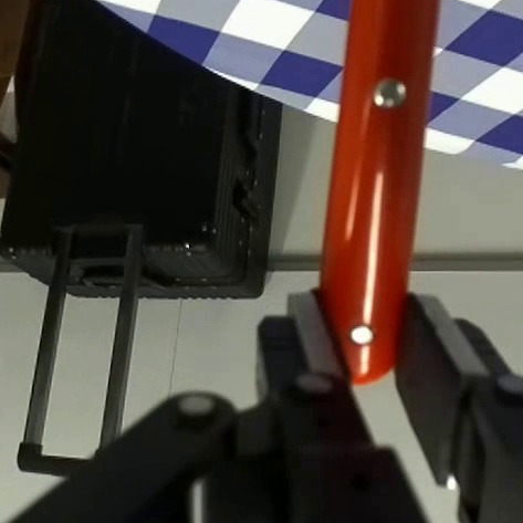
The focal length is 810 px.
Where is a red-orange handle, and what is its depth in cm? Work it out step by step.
Location: (372, 211)
Edge pixels: (333, 167), (420, 177)
Size in pixels = √((420 - 333)² + (177 - 167)²) = 88 px
True size ≈ 1.6 cm
Depth = focal length · true size / size in pixels = 810 · 1.6 / 88 = 14.7 cm
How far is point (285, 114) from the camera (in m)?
1.474
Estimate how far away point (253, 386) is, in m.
1.375
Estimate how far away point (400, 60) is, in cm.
14.1
